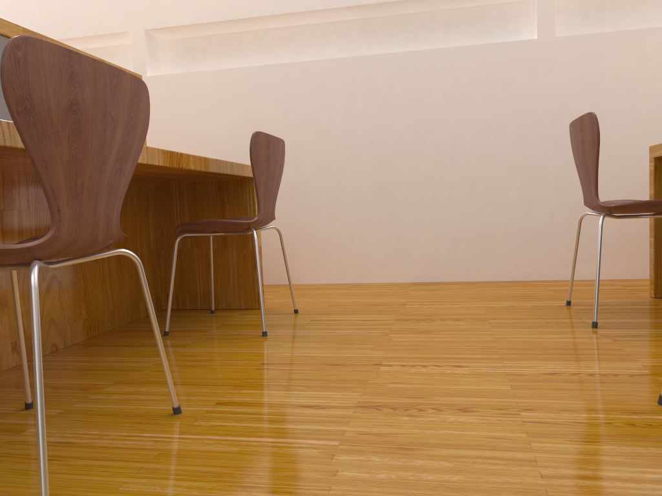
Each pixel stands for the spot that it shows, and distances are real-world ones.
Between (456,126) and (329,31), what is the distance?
37.1 inches

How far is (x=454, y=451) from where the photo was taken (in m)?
0.97

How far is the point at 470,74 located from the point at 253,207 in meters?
1.36

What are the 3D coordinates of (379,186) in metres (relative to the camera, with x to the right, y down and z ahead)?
(0.26, -0.33, 3.05)

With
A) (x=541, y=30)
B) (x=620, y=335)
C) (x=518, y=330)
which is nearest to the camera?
(x=620, y=335)

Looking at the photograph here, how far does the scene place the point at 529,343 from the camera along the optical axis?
167 cm

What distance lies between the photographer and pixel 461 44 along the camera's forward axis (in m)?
3.12

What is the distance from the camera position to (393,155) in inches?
119

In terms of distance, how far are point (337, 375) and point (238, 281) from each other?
1.10m

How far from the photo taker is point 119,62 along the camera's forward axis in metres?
3.53

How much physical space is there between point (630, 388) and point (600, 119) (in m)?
1.94

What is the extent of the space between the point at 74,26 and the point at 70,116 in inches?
113

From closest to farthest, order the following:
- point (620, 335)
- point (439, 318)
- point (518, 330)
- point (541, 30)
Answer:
point (620, 335) → point (518, 330) → point (439, 318) → point (541, 30)

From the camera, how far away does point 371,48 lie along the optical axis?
10.6 feet

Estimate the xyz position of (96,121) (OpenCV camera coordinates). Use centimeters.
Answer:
(-39, -21, 96)

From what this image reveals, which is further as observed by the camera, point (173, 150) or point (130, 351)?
point (173, 150)

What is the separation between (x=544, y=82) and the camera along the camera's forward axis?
2.85 m

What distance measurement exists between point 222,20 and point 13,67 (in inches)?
101

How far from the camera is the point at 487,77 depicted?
2.90 m

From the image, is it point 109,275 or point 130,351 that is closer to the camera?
point 130,351

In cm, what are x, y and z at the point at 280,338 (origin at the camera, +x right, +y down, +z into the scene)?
(-16, 30, 187)

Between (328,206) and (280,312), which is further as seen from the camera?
(328,206)

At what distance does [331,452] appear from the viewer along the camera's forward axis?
3.25 ft
